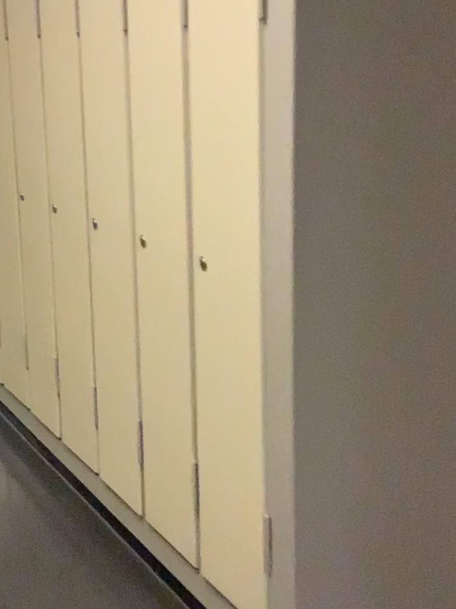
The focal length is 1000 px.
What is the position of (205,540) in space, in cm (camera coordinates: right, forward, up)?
(-6, 241, -56)

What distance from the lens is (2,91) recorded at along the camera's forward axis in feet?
10.9

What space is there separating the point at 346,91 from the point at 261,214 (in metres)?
0.29

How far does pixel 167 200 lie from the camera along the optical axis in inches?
91.9

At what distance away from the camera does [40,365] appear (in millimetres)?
3366

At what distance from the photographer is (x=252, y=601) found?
2.28m

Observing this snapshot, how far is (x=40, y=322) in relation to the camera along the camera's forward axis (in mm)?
3305

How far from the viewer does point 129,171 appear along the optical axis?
250 centimetres

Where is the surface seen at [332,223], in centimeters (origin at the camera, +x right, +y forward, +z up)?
(20, 195, 16)

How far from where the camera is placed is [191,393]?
7.72 ft

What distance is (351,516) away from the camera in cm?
213

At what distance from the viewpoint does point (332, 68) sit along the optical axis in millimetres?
1872

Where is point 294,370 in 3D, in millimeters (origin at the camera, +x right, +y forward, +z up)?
(130, 1983, -128)
